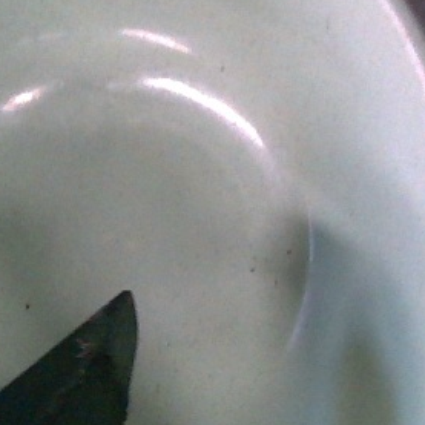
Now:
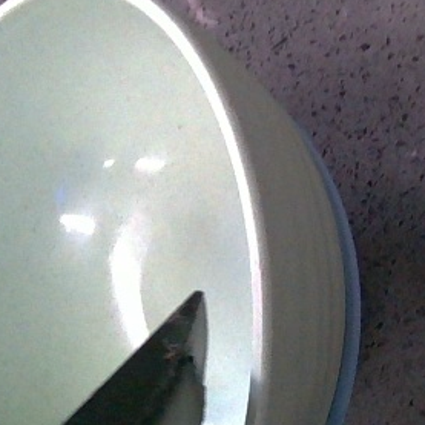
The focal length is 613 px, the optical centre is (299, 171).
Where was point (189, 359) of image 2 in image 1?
on the gripper
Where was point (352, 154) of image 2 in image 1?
out of view
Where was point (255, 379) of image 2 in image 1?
moved
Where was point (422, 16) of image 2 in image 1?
out of view
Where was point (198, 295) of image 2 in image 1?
on the gripper
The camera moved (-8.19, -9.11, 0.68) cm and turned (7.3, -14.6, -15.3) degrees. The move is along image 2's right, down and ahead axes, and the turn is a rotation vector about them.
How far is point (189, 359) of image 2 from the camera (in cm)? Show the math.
Match in image 1: it moves with the camera, so can't triangulate
Estimated depth ~ 8.5 cm
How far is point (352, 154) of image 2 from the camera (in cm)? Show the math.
Match in image 1: out of view, so can't triangulate
Estimated depth ~ 19.5 cm
